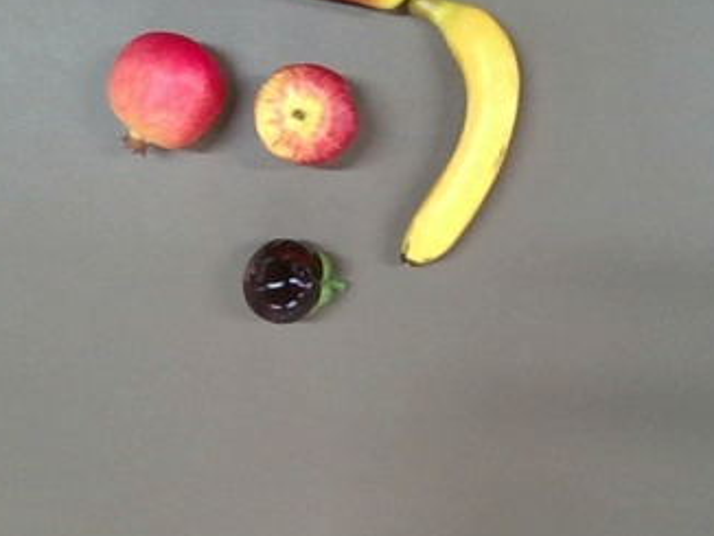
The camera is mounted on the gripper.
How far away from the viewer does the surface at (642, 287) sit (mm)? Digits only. 640
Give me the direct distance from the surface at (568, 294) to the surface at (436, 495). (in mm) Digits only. 192
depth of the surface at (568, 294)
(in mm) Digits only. 645
